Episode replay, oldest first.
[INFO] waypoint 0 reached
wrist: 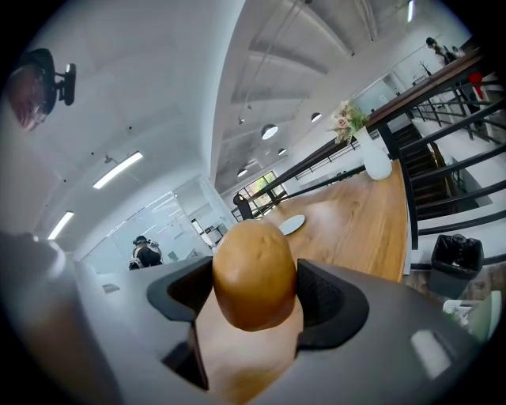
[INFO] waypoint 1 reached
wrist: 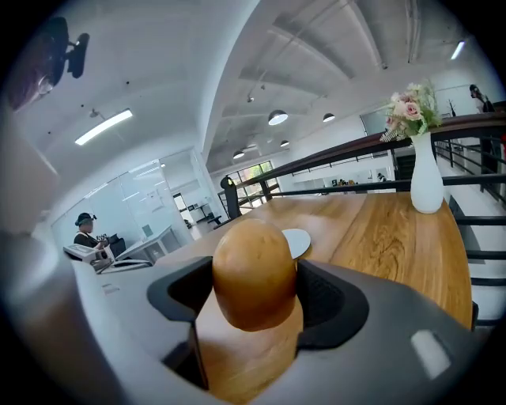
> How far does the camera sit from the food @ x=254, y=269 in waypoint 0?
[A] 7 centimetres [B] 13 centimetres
A
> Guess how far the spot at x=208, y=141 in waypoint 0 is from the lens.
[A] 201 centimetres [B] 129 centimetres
A
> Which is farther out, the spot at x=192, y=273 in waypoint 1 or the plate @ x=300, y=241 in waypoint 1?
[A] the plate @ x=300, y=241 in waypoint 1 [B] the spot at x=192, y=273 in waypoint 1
A
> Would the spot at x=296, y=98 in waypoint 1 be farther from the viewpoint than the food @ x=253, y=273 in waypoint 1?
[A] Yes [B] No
A
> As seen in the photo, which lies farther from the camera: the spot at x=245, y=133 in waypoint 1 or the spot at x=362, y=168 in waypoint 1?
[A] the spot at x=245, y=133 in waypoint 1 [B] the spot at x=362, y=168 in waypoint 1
A
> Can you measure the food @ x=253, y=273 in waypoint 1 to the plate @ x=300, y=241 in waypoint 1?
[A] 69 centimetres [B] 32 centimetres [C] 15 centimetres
B
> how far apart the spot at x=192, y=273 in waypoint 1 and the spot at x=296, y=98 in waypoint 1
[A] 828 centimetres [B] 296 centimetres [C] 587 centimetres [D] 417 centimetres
C
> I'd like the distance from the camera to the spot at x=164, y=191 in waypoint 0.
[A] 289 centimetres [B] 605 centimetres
A
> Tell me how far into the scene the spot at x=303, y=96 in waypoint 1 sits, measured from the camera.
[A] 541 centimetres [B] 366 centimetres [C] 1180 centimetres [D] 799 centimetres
B
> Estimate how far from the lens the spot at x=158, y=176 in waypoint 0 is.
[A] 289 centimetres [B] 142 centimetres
A
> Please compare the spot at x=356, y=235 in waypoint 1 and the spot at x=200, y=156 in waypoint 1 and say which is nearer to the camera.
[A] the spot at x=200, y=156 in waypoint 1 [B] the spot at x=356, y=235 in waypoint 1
B
